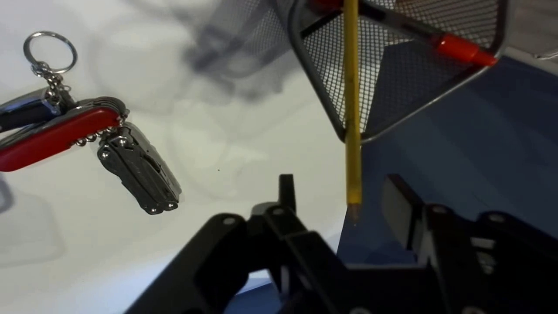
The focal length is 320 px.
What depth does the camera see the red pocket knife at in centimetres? 21.8
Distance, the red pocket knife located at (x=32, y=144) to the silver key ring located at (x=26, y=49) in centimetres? 6.4
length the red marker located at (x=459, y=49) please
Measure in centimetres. 2.9
